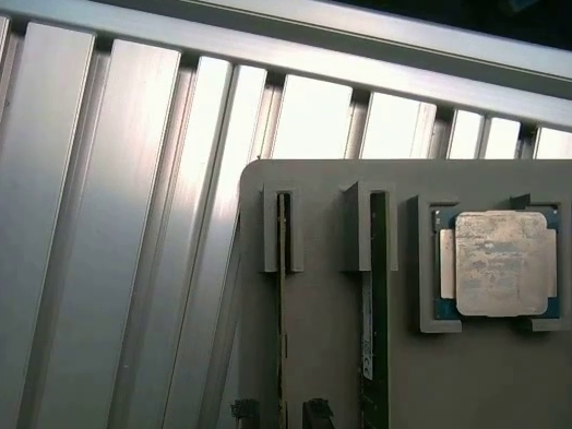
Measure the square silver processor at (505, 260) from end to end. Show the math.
True size ≈ 4.3 cm
Endpoints: (505, 211), (505, 316)
Size in the image = 316 - 211 = 105 px
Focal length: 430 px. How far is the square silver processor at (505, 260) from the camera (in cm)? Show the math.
Depth = focal length · true size / size in the image = 430 · 4.3 / 105 = 17.6 cm
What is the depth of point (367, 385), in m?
0.176
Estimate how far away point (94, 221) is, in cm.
19.2
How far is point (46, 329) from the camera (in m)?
0.190
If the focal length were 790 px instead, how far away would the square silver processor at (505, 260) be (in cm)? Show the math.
Depth = focal length · true size / size in the image = 790 · 4.3 / 105 = 32.4 cm
